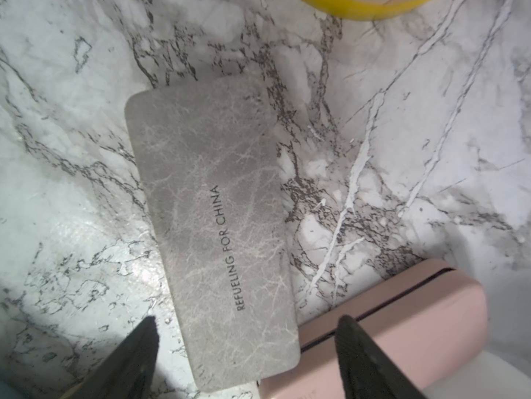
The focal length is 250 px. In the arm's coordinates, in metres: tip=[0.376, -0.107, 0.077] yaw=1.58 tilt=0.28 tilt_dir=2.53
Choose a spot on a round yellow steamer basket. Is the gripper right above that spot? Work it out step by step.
Round yellow steamer basket: at (367, 1)
Where the gripper would land: (230, 275)
Error right in the image ≈ 0.075 m
Error up in the image ≈ 0.128 m
Image right, in the arm's axes = (cos(yaw), sin(yaw)) = (cos(1.58), sin(1.58)) = (-0.009, 1.000)
Image up, in the arm's axes = (-sin(yaw), cos(yaw)) = (-1.000, -0.009)
Move = error right × image right + error up × image up = 0.075 × (-0.009, 1.000) + 0.128 × (-1.000, -0.009) = (-0.129, 0.074) m
Target = tip + move = (0.376, -0.107) + (-0.129, 0.074) = (0.247, -0.033) m
Length of the move = √((-0.129)² + 0.074²) = 0.149 m
Lined up (within 0.02 m)? 0.149 ≥ 0.02, so no
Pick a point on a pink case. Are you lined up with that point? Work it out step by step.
Pink case: at (417, 309)
Where the gripper would land: (230, 275)
Error right in the image ≈ 0.121 m
Error up in the image ≈ -0.037 m
Image right, in the arm's axes = (cos(yaw), sin(yaw)) = (cos(1.58), sin(1.58)) = (-0.009, 1.000)
Image up, in the arm's axes = (-sin(yaw), cos(yaw)) = (-1.000, -0.009)
Move = error right × image right + error up × image up = 0.121 × (-0.009, 1.000) + (-0.037) × (-1.000, -0.009) = (0.036, 0.121) m
Target = tip + move = (0.376, -0.107) + (0.036, 0.121) = (0.412, 0.014) m
Length of the move = √(0.036² + 0.121²) = 0.126 m
Lined up (within 0.02 m)? 0.126 ≥ 0.02, so no
